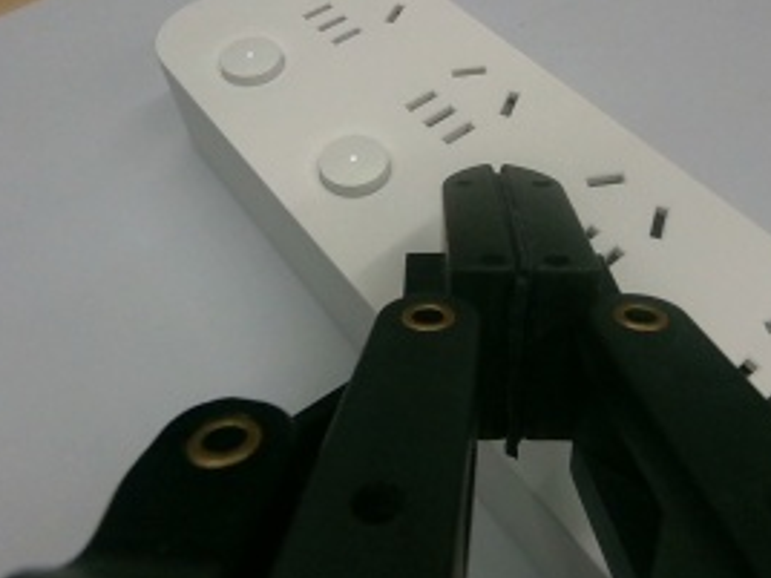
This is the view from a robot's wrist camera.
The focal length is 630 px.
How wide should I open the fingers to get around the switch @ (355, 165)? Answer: 14 millimeters
